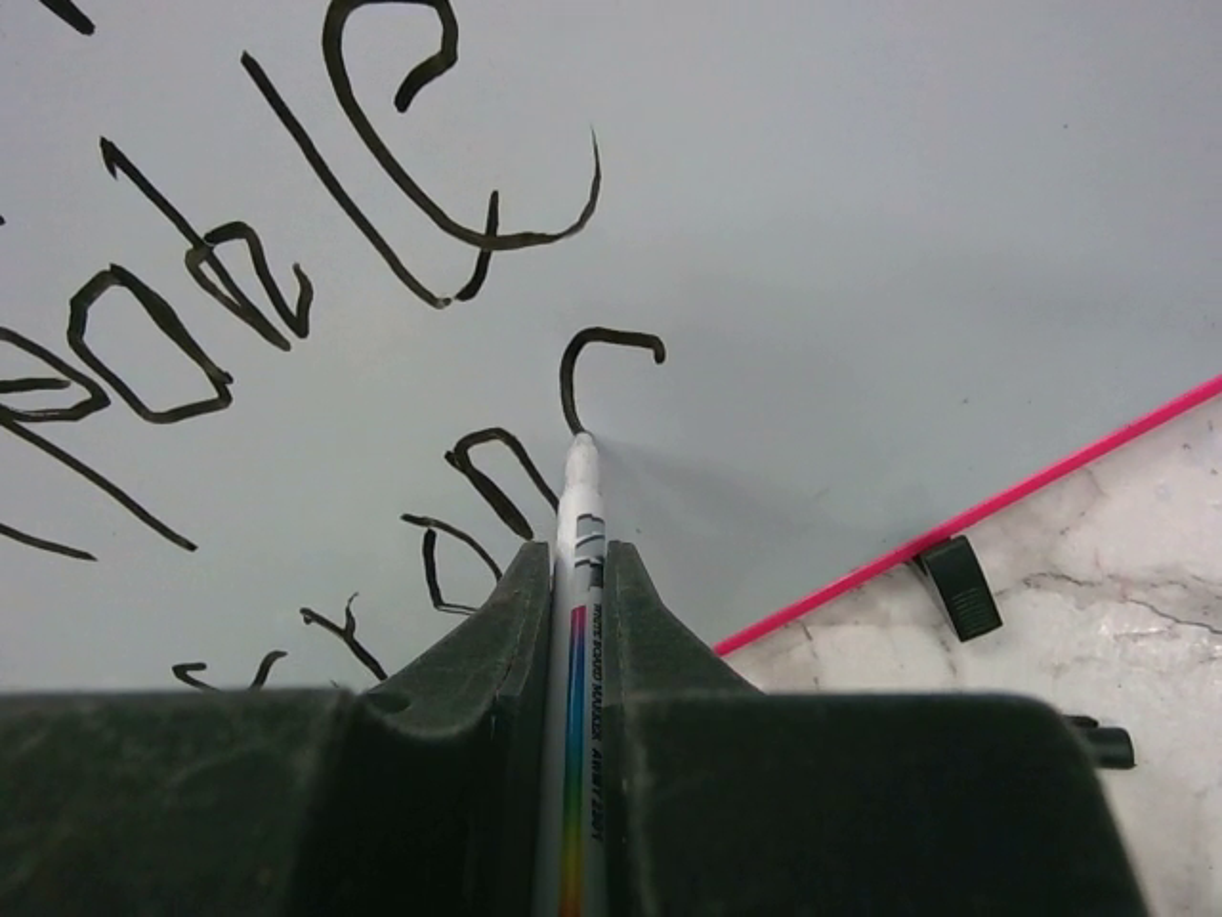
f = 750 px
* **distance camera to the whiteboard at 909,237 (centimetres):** 17.1
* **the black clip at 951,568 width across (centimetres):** 1.3
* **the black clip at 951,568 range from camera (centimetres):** 20.6
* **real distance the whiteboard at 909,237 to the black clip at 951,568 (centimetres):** 9.1
